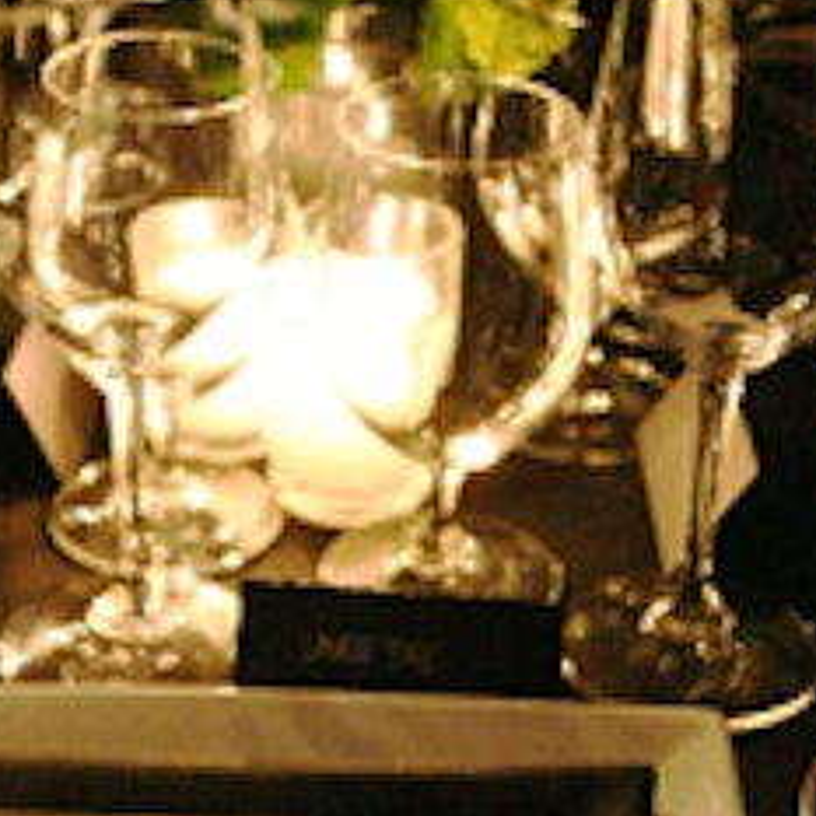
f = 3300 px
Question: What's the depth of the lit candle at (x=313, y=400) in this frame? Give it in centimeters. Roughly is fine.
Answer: I'd estimate 96 cm.

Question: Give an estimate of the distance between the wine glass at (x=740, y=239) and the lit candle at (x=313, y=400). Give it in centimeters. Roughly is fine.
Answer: Approximately 14 cm.

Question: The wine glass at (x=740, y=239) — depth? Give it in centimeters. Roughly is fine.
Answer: Estimated at 89 cm.

